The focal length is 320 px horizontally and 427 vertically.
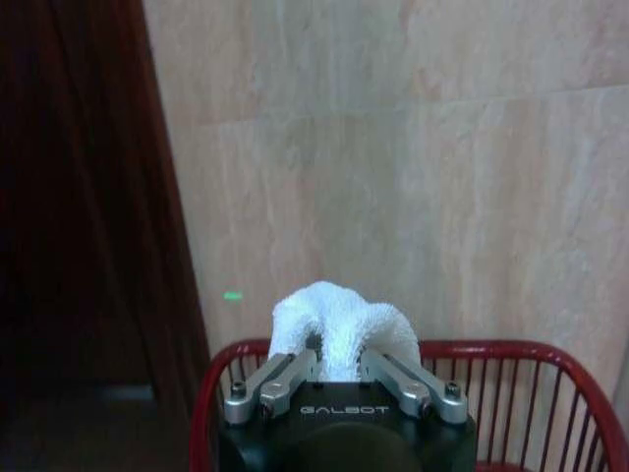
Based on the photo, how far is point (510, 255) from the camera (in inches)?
13.54

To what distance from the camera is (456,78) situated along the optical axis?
301mm

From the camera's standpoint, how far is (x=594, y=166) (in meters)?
0.31

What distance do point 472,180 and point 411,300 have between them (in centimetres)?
12.0

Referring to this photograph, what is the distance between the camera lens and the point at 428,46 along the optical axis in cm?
29.7

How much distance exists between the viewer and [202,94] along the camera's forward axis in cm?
33.7

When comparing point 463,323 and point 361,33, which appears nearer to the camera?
point 361,33

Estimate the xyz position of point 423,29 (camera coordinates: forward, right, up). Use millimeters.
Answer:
(293, 96, 145)

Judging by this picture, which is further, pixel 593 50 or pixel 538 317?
pixel 538 317

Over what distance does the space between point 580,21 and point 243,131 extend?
0.32 metres

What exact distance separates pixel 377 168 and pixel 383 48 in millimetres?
87

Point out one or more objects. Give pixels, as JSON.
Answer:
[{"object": "hamper", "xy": [550, 393]}, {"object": "white towel", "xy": [340, 320]}]

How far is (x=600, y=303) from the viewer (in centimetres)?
34.5

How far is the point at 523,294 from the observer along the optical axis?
355mm

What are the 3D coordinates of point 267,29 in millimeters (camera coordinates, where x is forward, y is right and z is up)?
(310, -50, 154)

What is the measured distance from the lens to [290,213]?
14.35 inches

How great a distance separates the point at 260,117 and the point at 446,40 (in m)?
0.19
